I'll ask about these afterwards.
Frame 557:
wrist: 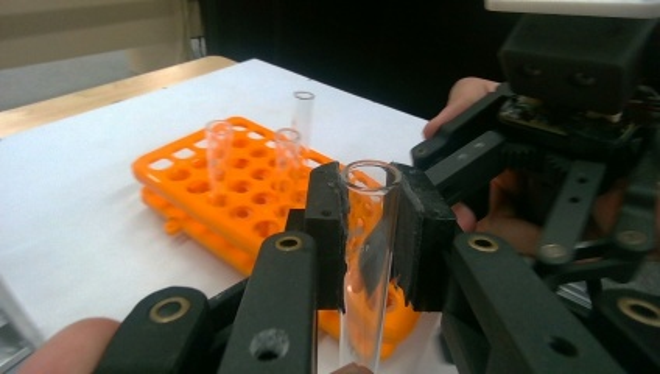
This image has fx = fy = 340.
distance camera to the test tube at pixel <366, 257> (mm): 89
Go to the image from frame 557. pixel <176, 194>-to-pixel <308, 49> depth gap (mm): 1047
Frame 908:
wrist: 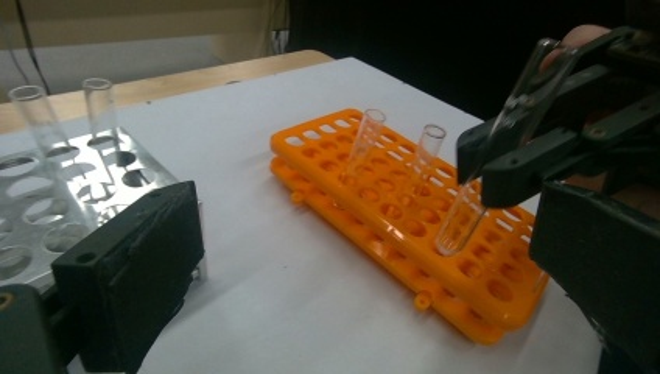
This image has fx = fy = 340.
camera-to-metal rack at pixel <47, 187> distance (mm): 184
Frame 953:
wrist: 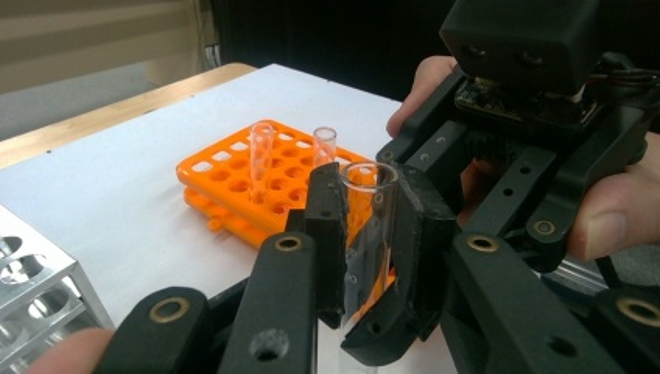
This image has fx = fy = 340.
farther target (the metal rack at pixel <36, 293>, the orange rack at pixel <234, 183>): orange rack
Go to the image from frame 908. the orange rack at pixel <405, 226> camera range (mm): 254
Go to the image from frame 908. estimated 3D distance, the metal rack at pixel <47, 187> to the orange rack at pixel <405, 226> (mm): 225
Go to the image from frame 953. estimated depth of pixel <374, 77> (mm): 1220
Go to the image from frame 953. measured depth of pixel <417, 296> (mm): 82
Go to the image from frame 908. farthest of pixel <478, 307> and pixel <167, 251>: pixel <478, 307>
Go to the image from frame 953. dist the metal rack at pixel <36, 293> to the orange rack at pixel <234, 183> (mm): 144
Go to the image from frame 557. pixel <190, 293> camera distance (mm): 64
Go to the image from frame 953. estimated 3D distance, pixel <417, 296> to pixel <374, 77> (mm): 1222
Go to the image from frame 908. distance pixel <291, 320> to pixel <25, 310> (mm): 195
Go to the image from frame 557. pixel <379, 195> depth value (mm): 85
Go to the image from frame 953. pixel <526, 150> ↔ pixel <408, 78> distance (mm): 1099
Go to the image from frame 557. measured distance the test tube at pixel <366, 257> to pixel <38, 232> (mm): 295
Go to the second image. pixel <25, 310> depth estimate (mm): 50
